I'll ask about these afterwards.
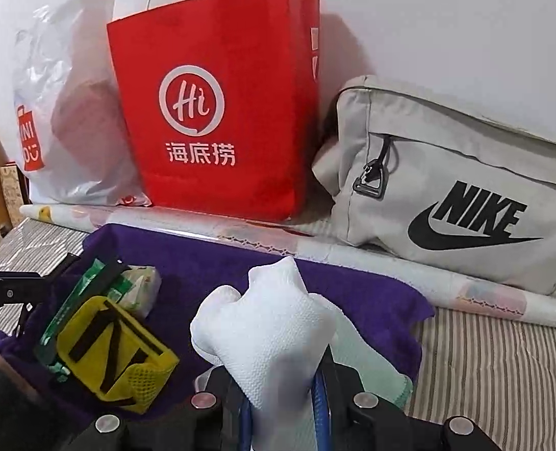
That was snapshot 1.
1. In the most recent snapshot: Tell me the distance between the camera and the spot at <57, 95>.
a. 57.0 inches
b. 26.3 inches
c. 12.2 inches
c
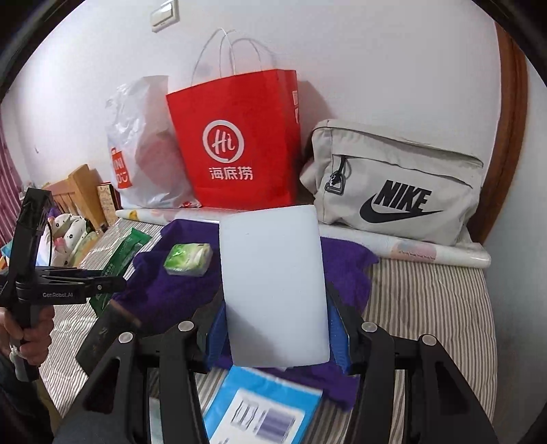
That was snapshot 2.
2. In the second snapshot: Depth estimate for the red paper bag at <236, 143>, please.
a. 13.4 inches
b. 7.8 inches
a
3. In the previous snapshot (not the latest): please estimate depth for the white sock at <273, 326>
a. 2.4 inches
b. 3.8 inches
b
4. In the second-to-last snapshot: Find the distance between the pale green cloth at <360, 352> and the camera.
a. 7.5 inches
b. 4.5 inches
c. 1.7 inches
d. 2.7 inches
b
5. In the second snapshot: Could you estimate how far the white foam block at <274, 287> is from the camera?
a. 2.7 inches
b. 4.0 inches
b
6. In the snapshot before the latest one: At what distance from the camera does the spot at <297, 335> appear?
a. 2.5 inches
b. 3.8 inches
b
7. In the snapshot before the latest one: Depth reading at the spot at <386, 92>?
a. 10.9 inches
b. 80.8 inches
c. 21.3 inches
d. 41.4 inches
a
